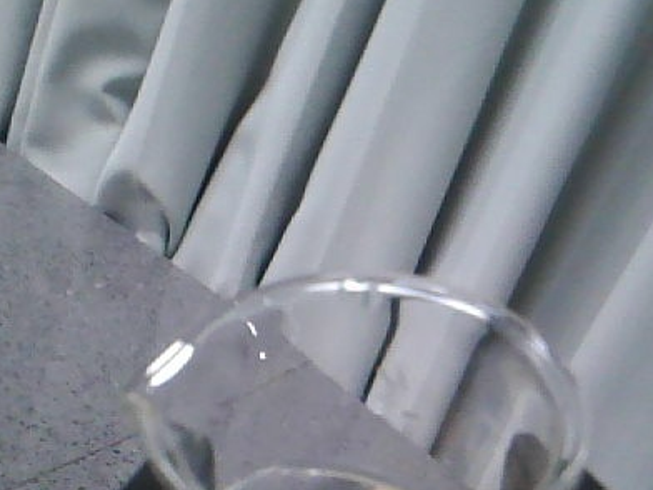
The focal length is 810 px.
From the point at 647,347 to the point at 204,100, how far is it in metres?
0.381

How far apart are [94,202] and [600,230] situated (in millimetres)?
434

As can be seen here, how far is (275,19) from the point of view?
659 millimetres

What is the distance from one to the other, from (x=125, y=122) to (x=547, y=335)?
41.1 centimetres

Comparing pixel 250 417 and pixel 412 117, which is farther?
pixel 412 117

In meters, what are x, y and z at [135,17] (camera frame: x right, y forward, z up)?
(-0.160, 0.709, 0.192)

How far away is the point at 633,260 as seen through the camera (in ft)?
1.640

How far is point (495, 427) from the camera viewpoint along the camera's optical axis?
0.365ft

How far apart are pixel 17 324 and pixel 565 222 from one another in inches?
14.41

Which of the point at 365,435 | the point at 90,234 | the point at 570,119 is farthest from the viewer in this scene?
the point at 90,234

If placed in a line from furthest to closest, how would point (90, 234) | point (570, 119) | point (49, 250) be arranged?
point (90, 234) > point (49, 250) > point (570, 119)

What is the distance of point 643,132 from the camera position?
522 millimetres

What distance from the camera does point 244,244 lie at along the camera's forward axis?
0.653 m

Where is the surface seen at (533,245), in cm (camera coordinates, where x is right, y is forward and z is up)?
(14.1, 54.7, -0.1)

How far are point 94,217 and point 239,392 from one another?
0.632 metres

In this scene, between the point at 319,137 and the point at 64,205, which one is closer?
the point at 319,137

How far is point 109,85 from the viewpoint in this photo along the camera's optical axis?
2.388 ft

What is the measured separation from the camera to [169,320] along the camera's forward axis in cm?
60.1

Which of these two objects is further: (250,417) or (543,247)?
(543,247)

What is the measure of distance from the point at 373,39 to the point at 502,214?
0.505ft

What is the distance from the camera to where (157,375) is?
9.9 centimetres

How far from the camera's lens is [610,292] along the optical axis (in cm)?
52.1

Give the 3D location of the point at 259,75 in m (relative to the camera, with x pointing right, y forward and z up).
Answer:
(-0.055, 0.673, 0.137)
